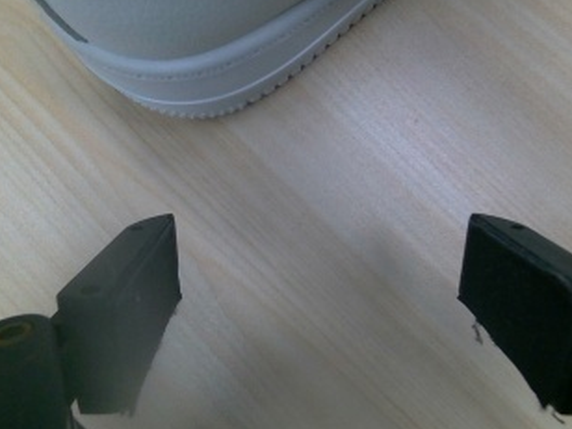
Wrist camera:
i need the depth for the point at (348, 286)
Roughly is fine. Reply in plain English.
Answer:
Approximately 5 inches.
Can you tell how far the point at (192, 15) is from the camera? Roughly is fine. Reply in plain English.
Answer:
About 3 inches from the camera.
In this picture, how far from the camera is the point at (273, 238)? Roughly is fine. Reply in plain English.
Answer:
Estimated at 5 inches.
Are the camera and the point at (554, 121) more than 11 inches apart? Return a boolean.
Answer:
False
How far away from the viewer does the point at (429, 21) sit? Roughly is fine. Reply in plain English.
Answer:
Roughly 5 inches.
